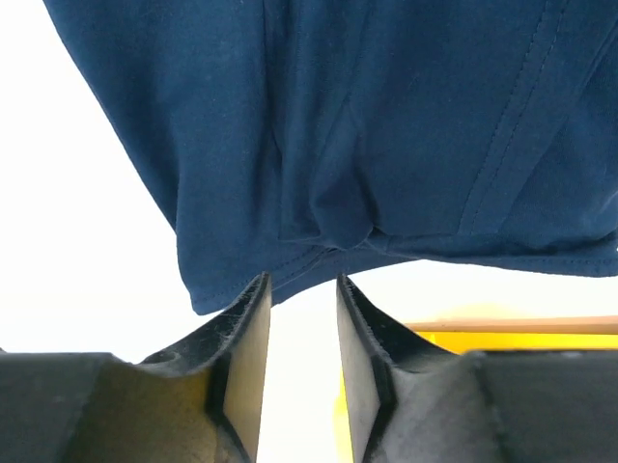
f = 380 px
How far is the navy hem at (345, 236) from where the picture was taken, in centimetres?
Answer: 17
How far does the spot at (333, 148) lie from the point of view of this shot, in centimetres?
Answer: 15
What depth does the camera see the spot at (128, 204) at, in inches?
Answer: 8
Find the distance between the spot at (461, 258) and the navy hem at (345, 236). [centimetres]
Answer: 6
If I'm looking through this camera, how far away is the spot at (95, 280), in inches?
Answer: 9
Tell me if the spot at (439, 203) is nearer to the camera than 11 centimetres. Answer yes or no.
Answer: no
